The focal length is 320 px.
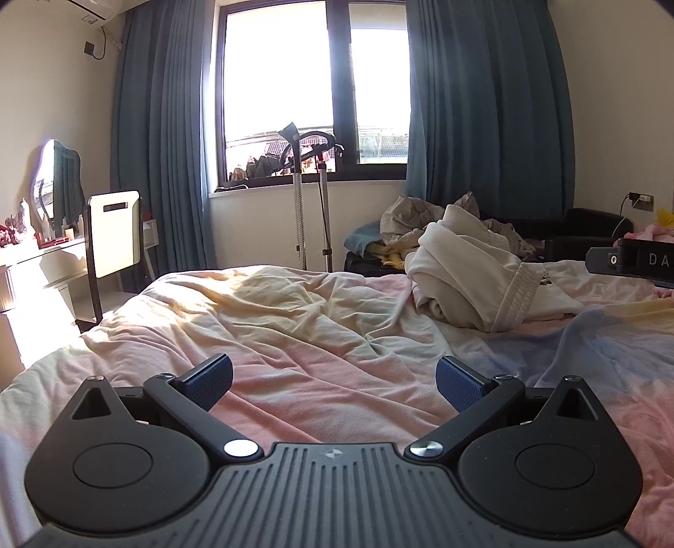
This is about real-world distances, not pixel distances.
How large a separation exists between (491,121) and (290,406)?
6.186ft

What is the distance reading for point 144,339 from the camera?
356mm

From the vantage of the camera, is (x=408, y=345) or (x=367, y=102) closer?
(x=408, y=345)

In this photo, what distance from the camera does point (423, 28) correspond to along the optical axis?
134.8 cm

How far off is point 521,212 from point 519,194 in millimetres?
115

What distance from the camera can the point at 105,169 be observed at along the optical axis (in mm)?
1532

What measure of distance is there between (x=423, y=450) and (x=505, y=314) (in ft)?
1.29

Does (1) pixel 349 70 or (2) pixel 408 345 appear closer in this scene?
(2) pixel 408 345

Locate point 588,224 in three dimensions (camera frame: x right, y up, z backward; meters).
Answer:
(1.532, 0.339, -1.408)

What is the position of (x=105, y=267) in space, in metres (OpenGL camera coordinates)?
(-0.957, 0.059, -1.072)

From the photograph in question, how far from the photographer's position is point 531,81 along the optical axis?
142.0 cm

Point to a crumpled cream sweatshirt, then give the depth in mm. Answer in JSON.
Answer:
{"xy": [468, 274], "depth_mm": 431}

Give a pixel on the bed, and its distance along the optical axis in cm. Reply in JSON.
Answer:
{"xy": [295, 337], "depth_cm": 42.3}

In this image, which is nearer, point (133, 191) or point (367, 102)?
point (133, 191)

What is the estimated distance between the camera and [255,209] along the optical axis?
175.7 centimetres

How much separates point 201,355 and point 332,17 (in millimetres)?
2153

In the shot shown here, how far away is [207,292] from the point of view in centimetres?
53.9

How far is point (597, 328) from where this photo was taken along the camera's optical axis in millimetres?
388

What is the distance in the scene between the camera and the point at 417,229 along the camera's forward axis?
1.35m
